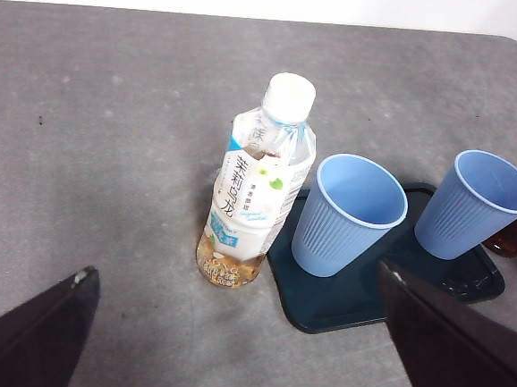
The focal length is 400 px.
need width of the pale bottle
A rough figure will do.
Somewhere near 6 centimetres.
